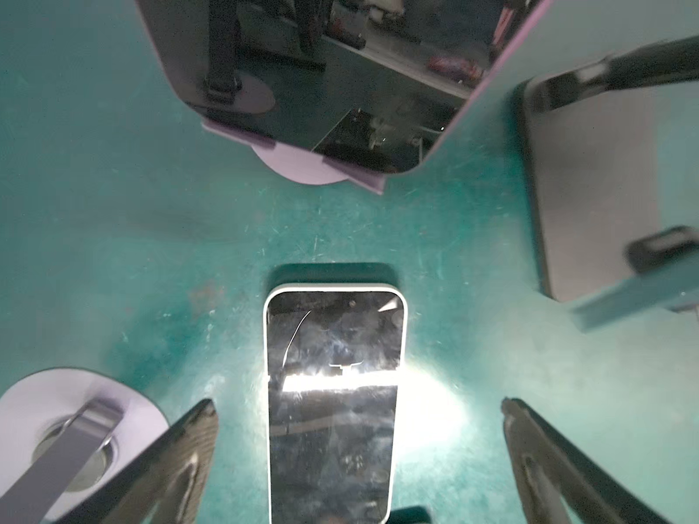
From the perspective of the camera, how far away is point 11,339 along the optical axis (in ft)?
0.476

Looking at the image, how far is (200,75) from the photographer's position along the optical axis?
0.070 meters

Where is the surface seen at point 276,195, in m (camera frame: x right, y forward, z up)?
(-0.035, 0.143, 0.030)

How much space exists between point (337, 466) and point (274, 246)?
12.6cm

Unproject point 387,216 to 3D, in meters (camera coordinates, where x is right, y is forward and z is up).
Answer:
(0.020, 0.151, 0.022)

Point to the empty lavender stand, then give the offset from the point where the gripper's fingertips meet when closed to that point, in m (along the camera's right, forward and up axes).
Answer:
(71,444), offset (-0.125, 0.042, -0.028)

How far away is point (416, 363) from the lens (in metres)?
0.173

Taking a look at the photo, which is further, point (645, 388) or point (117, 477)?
point (645, 388)

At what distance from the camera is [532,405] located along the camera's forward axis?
0.619 feet

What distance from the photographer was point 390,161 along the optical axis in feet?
0.284

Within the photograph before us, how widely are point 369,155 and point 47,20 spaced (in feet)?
0.471

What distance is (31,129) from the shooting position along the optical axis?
12.6cm

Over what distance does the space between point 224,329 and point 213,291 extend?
0.77 inches

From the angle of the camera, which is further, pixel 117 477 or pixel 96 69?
pixel 96 69

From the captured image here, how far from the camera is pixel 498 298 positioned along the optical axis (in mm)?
169

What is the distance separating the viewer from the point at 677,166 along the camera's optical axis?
161mm

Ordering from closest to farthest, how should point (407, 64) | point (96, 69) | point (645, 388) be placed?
point (407, 64) < point (96, 69) < point (645, 388)

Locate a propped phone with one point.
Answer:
(330, 77)

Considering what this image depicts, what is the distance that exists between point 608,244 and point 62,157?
273mm
